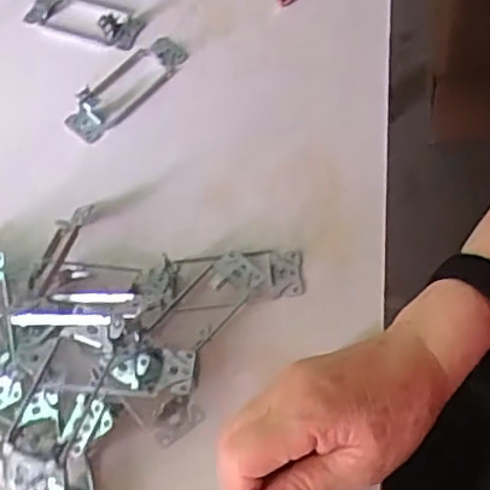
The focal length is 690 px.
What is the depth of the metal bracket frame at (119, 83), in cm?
54.4
